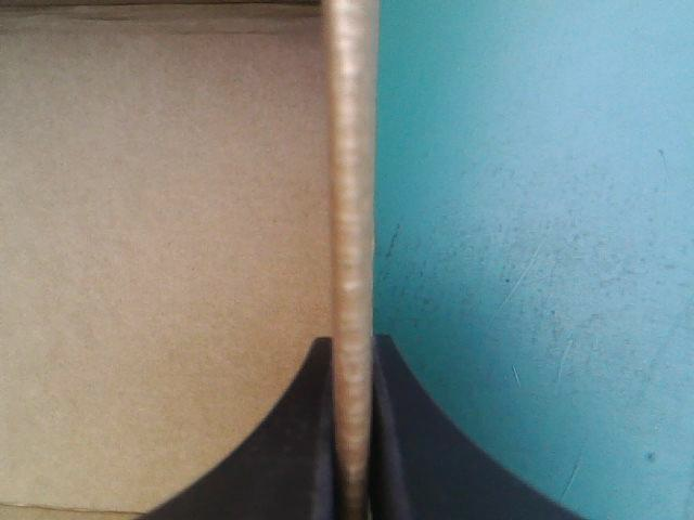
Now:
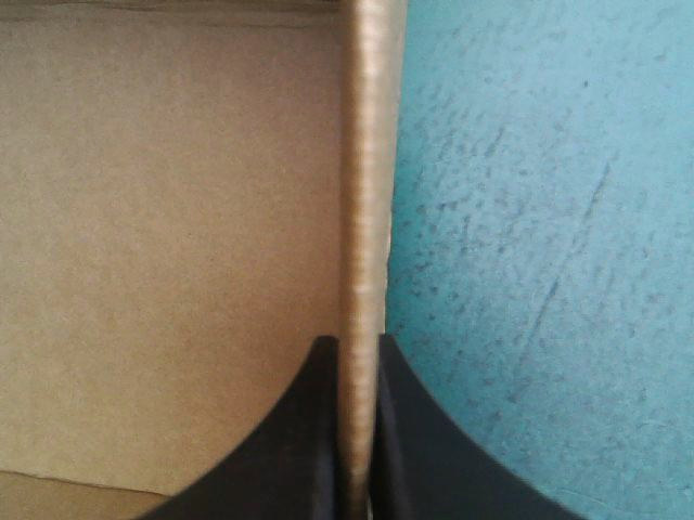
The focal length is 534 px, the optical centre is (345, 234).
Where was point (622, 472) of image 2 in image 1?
hidden
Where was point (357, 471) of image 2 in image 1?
moved
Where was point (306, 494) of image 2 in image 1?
on the gripper
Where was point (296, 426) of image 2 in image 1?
on the gripper
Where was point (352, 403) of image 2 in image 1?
moved
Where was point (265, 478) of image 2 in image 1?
on the gripper
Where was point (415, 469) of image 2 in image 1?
on the gripper
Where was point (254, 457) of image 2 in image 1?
on the gripper
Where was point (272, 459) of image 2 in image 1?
on the gripper
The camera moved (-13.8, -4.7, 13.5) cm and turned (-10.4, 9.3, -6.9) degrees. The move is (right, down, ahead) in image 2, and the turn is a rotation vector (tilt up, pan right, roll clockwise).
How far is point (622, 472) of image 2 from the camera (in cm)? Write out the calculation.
Same point in image 1: hidden, so can't triangulate
Estimated depth ≈ 21.3 cm
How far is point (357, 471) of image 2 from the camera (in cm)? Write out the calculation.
Same point in image 1: it moved, so can't triangulate
Estimated depth ≈ 8.9 cm
